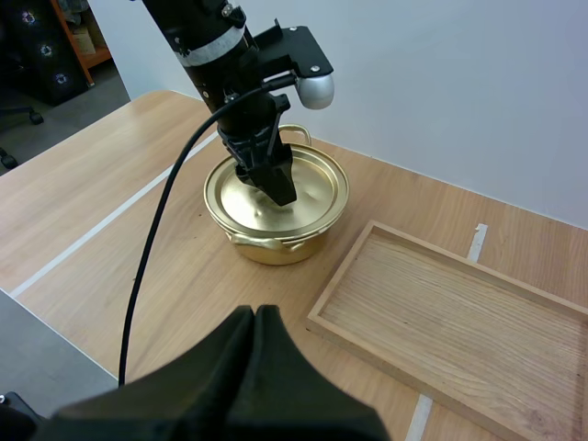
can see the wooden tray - Yep.
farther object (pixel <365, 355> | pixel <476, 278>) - Pixel <476, 278>.
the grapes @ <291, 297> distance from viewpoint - Not in the image.
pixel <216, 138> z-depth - 24 inches.
